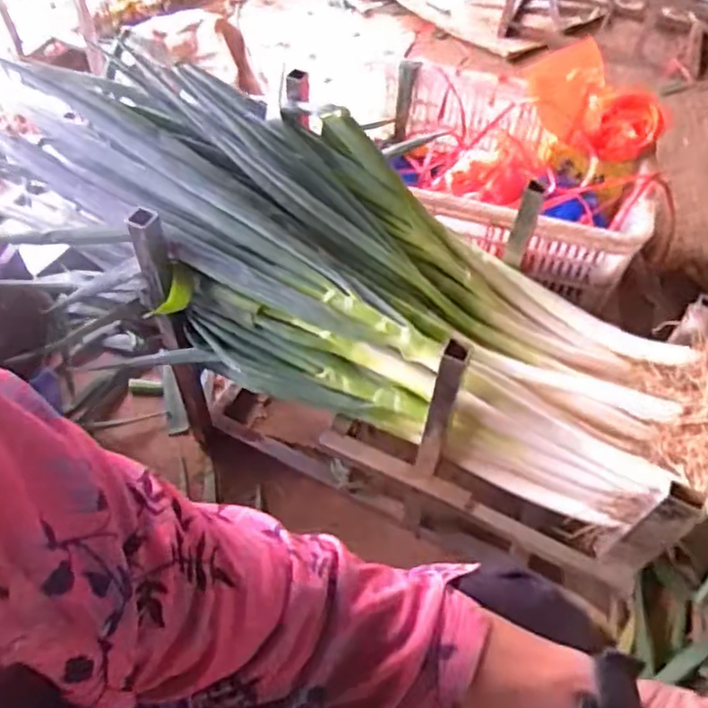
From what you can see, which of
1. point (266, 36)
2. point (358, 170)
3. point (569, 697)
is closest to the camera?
point (569, 697)

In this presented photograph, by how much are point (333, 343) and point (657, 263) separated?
0.73 meters

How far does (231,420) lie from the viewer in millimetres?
994

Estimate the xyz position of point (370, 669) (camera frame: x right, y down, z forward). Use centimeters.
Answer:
(0.9, 17.4, 35.3)

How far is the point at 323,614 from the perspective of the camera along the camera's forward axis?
1.124 ft

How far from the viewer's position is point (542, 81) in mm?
904

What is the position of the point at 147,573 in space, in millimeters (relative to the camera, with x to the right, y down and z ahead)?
(-88, 93, 266)

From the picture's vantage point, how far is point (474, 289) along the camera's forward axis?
2.588 ft

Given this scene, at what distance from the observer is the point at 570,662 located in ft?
1.19

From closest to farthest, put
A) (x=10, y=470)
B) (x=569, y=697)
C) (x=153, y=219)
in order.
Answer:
(x=10, y=470), (x=569, y=697), (x=153, y=219)

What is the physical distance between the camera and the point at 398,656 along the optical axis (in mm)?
354

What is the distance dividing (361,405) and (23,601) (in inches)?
21.41

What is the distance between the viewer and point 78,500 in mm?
239

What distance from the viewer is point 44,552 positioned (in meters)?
0.22

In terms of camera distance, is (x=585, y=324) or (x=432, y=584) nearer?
(x=432, y=584)

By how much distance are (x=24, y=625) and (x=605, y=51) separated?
182.0 centimetres

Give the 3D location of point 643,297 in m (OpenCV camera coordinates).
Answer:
(0.542, -0.107, 1.158)

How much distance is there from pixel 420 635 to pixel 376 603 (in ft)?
0.10

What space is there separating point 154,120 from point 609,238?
0.64m

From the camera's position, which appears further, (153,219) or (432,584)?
(153,219)

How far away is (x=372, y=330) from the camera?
2.153 feet

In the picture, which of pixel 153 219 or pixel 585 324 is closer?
pixel 153 219

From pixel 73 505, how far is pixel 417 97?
1.08 meters
